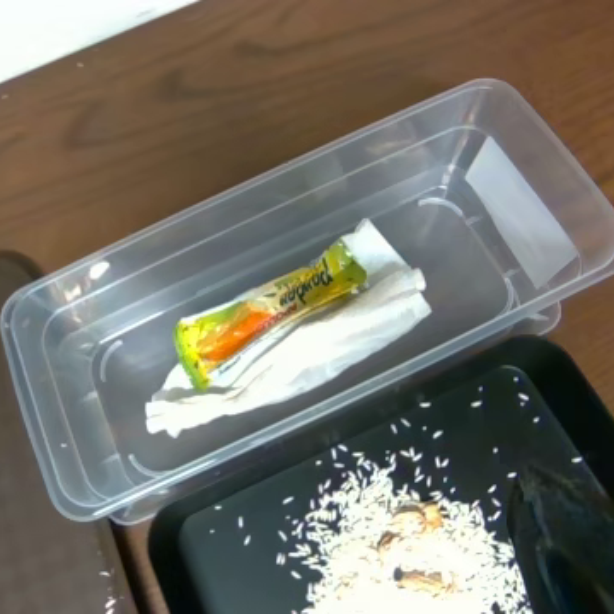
Operator: In the tool frame, what's the up-or-down component of the offset to the black tray near (205, 561) from the tool axis?
A. down by 9 in
B. up by 9 in
Robot: A
Operator: need to line the fingers up with the black tray near (205, 561), which way, left or right?
A. left
B. right
Robot: A
Operator: find the forward offset of the black tray near (205, 561) from the fingertips along the approach axis
A. 10 in
B. 5 in
C. 7 in
Robot: C
